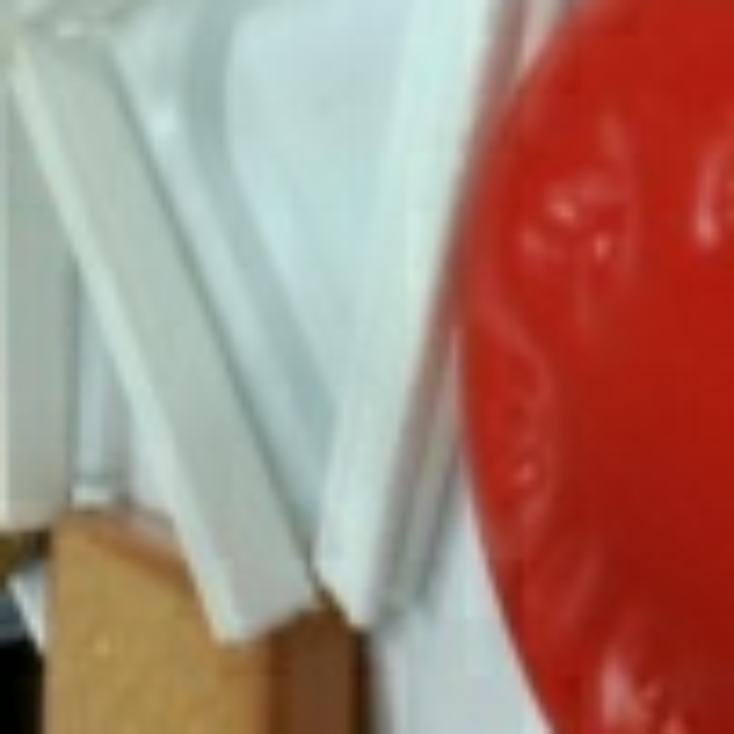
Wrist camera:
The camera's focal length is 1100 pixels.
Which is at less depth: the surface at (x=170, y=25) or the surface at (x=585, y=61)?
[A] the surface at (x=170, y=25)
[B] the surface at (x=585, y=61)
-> [B] the surface at (x=585, y=61)
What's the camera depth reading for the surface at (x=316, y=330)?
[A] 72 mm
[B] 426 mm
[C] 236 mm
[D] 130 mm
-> [D] 130 mm
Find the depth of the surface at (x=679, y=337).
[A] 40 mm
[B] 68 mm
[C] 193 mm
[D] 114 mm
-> [B] 68 mm
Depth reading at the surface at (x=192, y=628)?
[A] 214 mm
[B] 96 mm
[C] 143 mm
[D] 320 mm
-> [C] 143 mm
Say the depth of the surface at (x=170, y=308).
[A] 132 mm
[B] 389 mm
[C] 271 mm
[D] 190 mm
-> [A] 132 mm
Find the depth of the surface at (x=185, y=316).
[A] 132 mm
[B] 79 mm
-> [A] 132 mm
